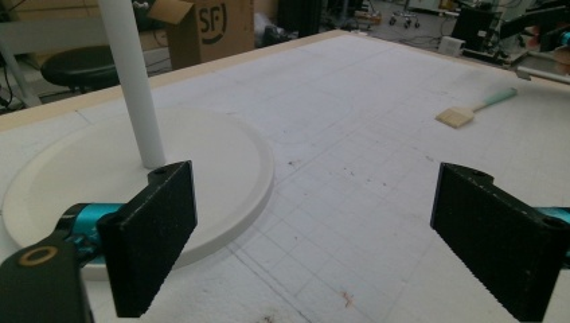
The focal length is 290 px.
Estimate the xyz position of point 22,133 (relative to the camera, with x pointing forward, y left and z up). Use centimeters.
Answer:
(29.7, 27.0, 2.8)

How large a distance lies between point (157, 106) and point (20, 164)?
5.78 inches

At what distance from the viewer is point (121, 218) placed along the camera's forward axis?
0.064m

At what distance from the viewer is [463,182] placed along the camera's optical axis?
85mm

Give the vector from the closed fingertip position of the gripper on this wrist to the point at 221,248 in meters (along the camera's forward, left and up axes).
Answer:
(0.088, 0.054, -0.052)

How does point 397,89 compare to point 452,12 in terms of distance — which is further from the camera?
point 452,12

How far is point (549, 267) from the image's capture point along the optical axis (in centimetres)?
6.1

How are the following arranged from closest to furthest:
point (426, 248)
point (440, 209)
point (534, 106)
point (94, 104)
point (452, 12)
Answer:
point (440, 209), point (426, 248), point (94, 104), point (534, 106), point (452, 12)

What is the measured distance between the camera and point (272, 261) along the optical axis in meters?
0.195

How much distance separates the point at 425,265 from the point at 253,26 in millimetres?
2146

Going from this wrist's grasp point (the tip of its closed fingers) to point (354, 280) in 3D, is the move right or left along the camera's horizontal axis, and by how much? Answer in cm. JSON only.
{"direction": "right", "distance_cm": 3.5}

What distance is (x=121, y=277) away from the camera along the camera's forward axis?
6.5cm

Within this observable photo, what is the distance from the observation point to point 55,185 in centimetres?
22.4

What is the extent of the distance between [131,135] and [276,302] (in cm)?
21.4

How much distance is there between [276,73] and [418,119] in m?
0.231

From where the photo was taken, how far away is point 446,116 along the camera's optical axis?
379mm

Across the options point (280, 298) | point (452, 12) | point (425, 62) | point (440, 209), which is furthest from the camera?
point (452, 12)

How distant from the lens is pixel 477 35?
9.700 ft

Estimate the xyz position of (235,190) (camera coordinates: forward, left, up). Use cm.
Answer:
(23.4, 4.0, -2.3)

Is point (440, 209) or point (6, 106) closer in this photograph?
point (440, 209)

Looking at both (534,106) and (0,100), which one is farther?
(0,100)

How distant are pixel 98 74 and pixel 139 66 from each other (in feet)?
3.196

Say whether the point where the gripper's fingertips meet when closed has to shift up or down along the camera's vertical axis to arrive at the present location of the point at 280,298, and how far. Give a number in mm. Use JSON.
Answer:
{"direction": "down", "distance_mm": 75}

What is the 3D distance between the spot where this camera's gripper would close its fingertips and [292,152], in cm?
18.5

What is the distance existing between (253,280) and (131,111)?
15.2 centimetres

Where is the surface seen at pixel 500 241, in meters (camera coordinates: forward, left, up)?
(0.070, -0.052, -0.019)

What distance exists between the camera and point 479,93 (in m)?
0.461
